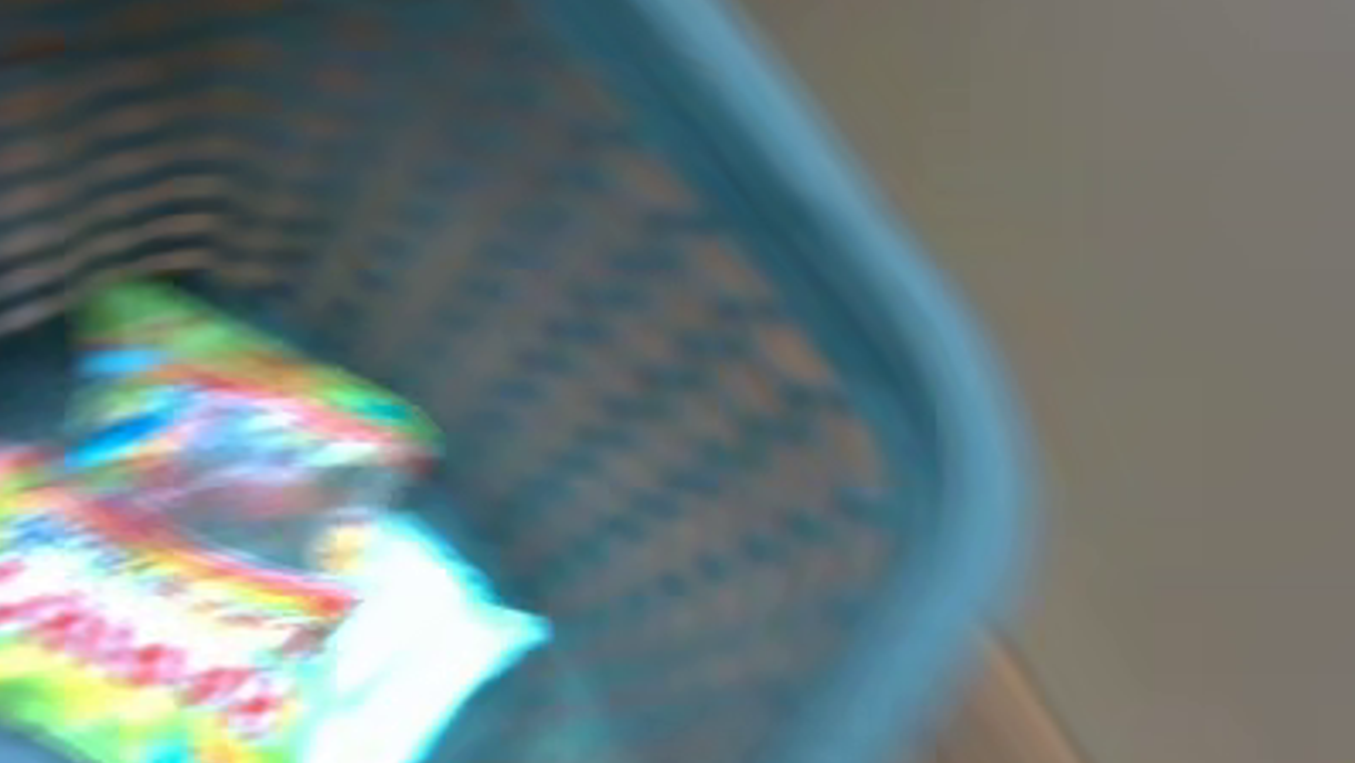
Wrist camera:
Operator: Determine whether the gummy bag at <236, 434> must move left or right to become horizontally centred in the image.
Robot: right
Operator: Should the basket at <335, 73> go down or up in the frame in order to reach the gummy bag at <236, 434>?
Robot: down
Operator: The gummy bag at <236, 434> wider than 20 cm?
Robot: no
